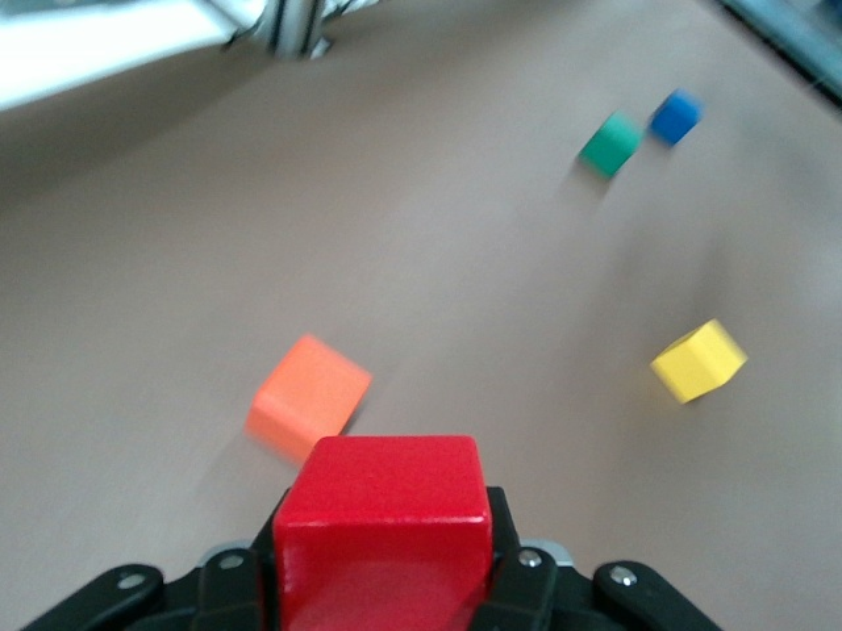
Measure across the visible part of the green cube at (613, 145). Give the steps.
Actual span ≈ 4.9 cm
Edges: (596, 131), (627, 157)
Span in the image = sqrt((627 - 596)^2 + (157 - 131)^2) = 40 px
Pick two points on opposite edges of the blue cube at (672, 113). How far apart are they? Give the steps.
Actual span ≈ 5.1 cm
Edges: (663, 104), (688, 129)
Span in the image = sqrt((688 - 663)^2 + (129 - 104)^2) = 35 px
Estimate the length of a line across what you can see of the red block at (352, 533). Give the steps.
Actual span ≈ 4.8 cm
Edges: (274, 533), (491, 533)
Span in the image = 491 - 274 = 217 px
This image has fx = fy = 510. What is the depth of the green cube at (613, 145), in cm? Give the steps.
Distance from the camera = focal length * actual span / span in the image = 510 * 4.9 / 40 = 62.5 cm
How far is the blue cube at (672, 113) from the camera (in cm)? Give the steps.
Distance from the camera = focal length * actual span / span in the image = 510 * 5.1 / 35 = 74.3 cm
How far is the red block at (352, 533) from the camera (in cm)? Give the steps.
Distance from the camera = focal length * actual span / span in the image = 510 * 4.8 / 217 = 11.3 cm
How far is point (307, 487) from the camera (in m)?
0.127
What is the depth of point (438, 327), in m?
0.413
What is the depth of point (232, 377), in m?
0.325
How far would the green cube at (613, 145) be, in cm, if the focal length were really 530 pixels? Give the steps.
Distance from the camera = focal length * actual span / span in the image = 530 * 4.9 / 40 = 64.9 cm
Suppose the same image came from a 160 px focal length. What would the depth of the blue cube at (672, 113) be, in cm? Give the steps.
Distance from the camera = focal length * actual span / span in the image = 160 * 5.1 / 35 = 23.3 cm
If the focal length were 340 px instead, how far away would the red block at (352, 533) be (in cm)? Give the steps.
Distance from the camera = focal length * actual span / span in the image = 340 * 4.8 / 217 = 7.5 cm
